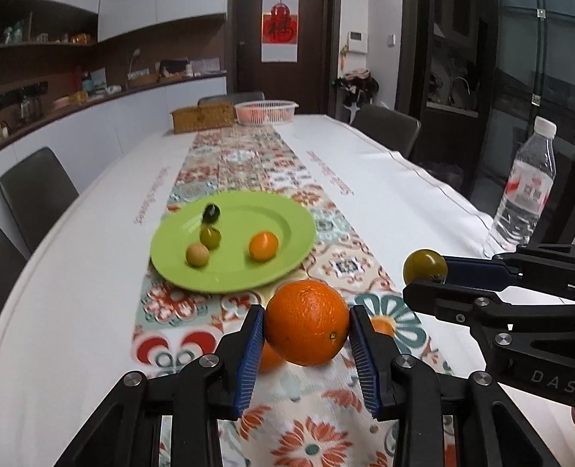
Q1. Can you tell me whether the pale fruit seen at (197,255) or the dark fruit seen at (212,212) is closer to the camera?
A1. pale fruit

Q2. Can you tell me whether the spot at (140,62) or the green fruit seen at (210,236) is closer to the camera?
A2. green fruit seen at (210,236)

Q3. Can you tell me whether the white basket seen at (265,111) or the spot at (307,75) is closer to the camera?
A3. white basket seen at (265,111)

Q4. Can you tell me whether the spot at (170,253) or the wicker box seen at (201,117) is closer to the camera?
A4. spot at (170,253)

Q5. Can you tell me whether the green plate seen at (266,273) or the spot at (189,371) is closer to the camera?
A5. spot at (189,371)

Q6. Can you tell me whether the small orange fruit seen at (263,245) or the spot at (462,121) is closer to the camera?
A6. small orange fruit seen at (263,245)

